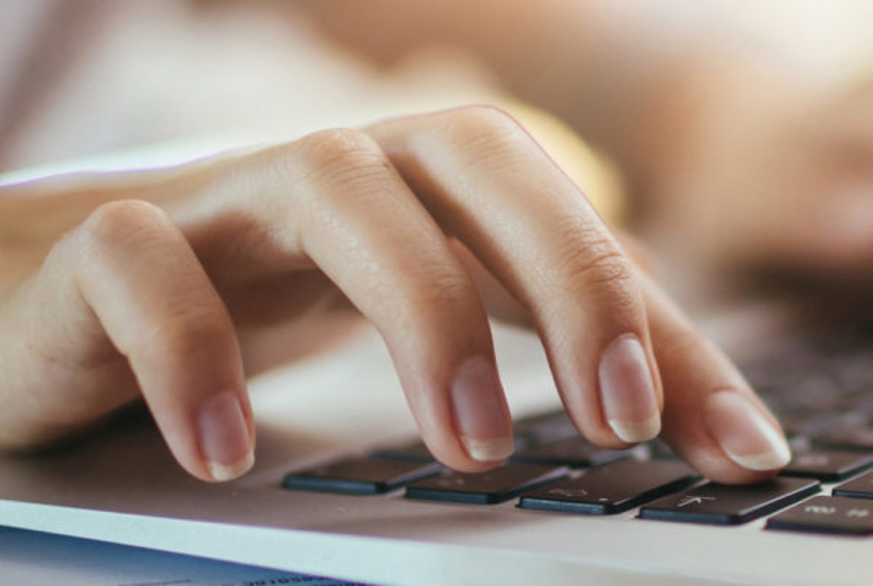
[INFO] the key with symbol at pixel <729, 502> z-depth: 14 cm
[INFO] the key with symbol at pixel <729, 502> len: 2 cm
